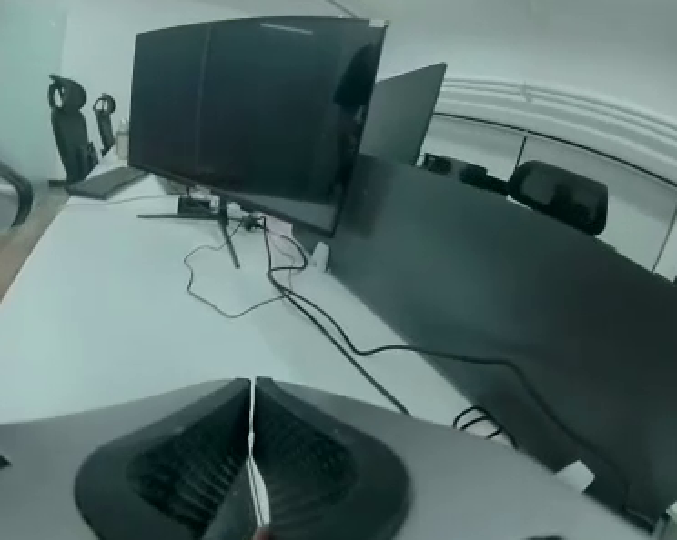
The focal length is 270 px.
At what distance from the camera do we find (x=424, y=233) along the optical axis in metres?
0.41

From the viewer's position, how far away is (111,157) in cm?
106.3

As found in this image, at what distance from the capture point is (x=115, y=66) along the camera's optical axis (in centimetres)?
192.8

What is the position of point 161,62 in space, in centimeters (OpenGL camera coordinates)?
(-38.1, 48.5, -43.6)

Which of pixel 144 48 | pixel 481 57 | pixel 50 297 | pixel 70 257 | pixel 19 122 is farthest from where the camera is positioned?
pixel 481 57

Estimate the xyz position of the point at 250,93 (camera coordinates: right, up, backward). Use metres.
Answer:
(-0.148, 0.328, -0.427)

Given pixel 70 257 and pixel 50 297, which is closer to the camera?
pixel 50 297

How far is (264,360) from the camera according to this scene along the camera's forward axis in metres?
0.33

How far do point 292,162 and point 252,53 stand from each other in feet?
0.73

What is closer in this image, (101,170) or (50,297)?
(50,297)

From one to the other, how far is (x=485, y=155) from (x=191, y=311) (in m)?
3.84

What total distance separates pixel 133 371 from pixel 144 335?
6.0 centimetres

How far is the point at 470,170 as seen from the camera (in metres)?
2.98

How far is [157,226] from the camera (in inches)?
21.36

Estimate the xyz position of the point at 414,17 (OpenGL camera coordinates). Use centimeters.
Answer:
(133.9, 355.6, -313.9)

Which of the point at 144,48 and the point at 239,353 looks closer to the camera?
the point at 239,353

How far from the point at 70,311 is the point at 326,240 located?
489 millimetres

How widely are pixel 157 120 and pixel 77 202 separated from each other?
0.33m

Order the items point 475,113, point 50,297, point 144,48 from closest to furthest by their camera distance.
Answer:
point 50,297
point 144,48
point 475,113

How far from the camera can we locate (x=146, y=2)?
177.1 centimetres

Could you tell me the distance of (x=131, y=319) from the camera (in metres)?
0.30

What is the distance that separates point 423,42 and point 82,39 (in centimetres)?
437.7

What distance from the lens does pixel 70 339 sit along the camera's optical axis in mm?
226
